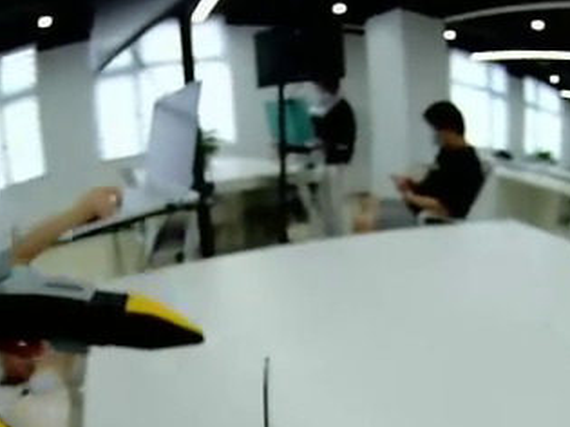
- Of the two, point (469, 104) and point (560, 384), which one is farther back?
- Point (469, 104)
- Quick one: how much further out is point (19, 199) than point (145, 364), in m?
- 2.89 meters
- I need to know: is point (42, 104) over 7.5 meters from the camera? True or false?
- False
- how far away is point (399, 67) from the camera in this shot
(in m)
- 3.44 meters
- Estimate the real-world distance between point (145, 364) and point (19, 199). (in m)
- 3.87 meters
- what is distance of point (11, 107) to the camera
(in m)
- 3.12 meters
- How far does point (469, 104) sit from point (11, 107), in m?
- 5.27 meters
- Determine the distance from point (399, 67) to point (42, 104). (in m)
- 3.46 meters
